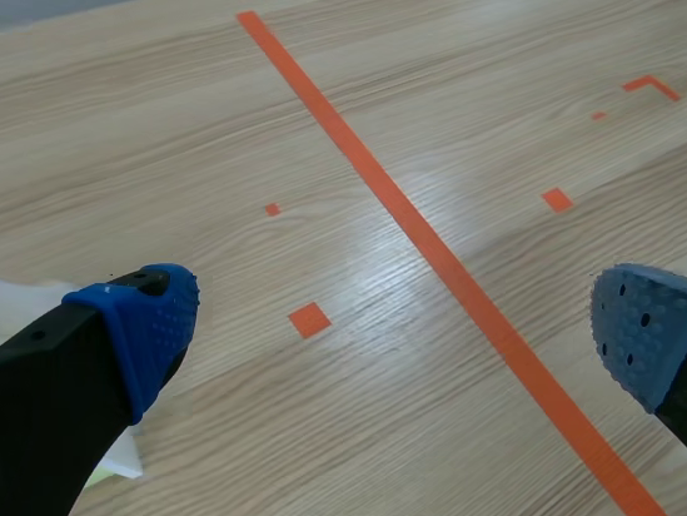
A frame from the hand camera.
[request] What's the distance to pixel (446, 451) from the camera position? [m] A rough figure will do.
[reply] 0.27 meters
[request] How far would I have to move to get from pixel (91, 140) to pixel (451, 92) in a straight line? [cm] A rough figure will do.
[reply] 30 centimeters
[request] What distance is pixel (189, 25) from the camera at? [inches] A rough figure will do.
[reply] 18 inches
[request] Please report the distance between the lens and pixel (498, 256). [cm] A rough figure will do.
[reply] 34 centimeters
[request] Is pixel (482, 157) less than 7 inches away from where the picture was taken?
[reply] no
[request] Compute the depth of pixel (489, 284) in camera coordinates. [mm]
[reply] 329 millimeters
